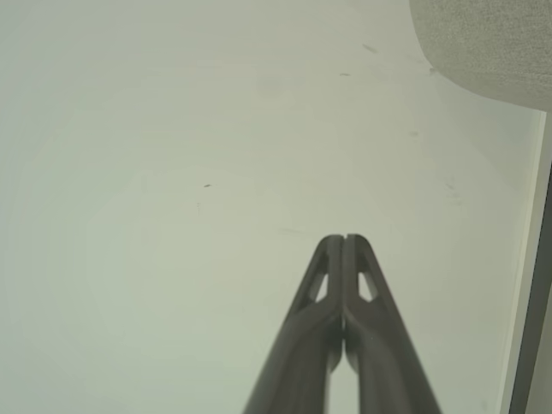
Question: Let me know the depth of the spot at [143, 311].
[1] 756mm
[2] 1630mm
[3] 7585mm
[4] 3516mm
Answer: [1]

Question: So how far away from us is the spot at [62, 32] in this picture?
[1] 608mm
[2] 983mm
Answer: [1]

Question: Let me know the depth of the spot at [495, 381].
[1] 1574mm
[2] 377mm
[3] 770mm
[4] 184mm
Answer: [3]

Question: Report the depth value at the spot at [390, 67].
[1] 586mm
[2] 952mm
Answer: [1]

